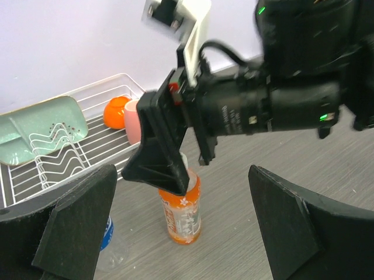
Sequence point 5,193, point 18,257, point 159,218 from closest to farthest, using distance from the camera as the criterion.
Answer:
point 18,257 < point 159,218 < point 5,193

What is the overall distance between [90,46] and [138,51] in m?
0.147

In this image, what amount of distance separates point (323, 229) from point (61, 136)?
65.3 centimetres

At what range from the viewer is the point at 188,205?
1.100ft

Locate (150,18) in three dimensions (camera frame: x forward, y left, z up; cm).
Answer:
(17.1, 2.7, 9.2)

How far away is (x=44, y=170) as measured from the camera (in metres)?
0.566

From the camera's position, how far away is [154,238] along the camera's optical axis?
44.9 centimetres

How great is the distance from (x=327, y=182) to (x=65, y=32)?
746mm

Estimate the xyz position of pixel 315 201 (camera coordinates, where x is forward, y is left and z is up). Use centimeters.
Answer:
(8.3, -4.7, -2.2)

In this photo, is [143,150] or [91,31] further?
[91,31]

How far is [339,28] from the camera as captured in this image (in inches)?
5.54

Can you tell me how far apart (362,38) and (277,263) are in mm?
154

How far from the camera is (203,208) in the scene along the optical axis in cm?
49.1

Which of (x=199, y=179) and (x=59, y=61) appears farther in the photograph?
(x=59, y=61)

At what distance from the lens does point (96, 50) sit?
65.7cm

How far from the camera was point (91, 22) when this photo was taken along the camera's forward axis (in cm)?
61.1

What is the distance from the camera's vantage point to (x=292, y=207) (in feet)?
0.296
